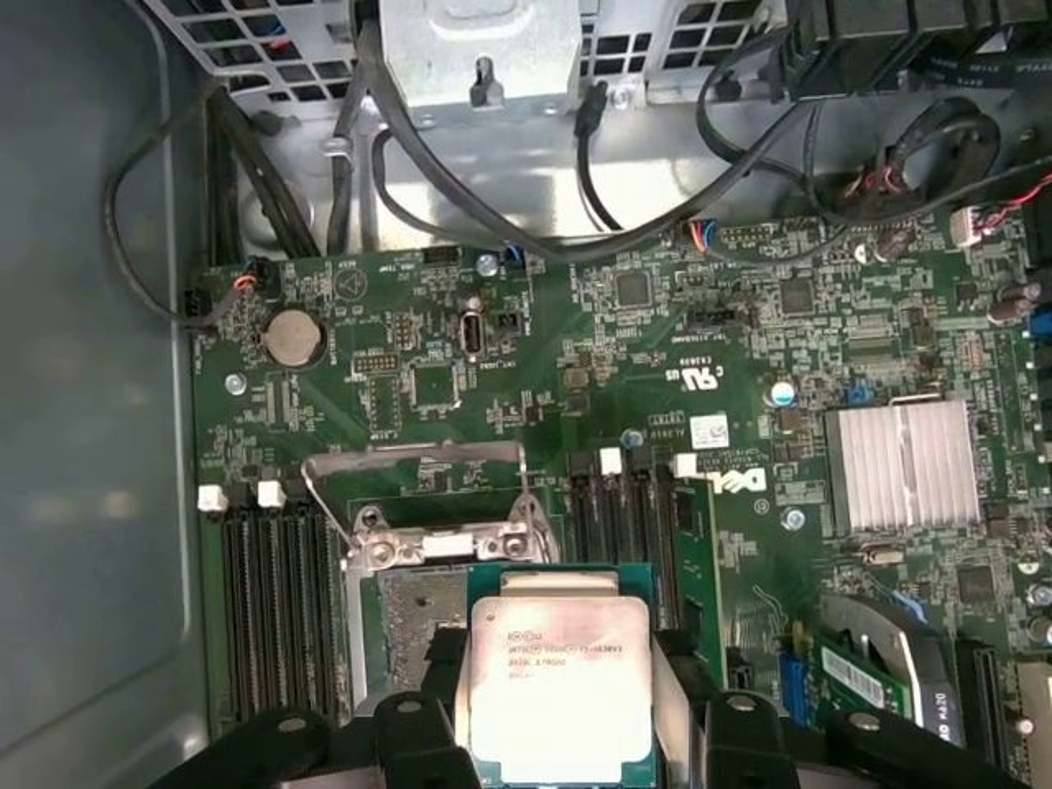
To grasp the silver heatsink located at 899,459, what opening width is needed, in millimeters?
about 44 millimeters
